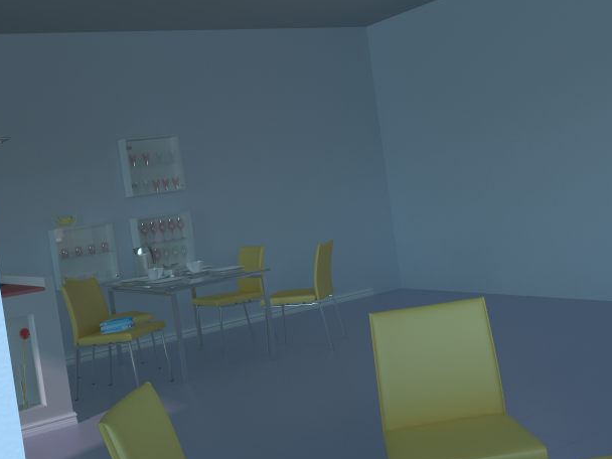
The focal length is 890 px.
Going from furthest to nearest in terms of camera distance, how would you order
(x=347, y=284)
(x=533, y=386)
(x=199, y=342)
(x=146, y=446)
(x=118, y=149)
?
(x=347, y=284)
(x=118, y=149)
(x=199, y=342)
(x=533, y=386)
(x=146, y=446)

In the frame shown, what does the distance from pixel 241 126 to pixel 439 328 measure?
5281 millimetres

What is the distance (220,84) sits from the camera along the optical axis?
24.8 ft

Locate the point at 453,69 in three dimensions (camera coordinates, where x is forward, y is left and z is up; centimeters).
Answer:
(732, -122, 132)

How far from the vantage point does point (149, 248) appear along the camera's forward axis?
6558 millimetres

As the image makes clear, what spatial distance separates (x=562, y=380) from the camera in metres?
4.24

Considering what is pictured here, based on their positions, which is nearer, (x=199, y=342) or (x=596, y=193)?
(x=596, y=193)

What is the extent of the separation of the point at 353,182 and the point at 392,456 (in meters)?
6.05

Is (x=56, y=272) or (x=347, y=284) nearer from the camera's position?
(x=56, y=272)

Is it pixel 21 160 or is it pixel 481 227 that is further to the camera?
pixel 481 227

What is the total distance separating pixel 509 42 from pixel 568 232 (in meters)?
1.52

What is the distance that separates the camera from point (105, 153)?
7.04 meters

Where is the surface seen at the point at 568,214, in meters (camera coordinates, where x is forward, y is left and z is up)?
(6.41, -1.91, 0.11)

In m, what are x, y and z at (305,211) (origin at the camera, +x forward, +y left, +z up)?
(7.96, 0.00, 0.16)

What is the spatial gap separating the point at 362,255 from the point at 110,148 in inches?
99.9

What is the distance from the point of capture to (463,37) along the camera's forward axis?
283 inches

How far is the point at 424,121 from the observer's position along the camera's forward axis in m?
7.78

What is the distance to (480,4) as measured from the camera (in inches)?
276

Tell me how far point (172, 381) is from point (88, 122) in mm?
2395

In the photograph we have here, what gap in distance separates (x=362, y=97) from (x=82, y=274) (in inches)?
123

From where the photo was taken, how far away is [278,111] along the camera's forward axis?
7850mm

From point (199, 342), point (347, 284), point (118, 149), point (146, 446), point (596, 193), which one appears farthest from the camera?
point (347, 284)

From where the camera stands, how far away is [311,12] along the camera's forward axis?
733 centimetres
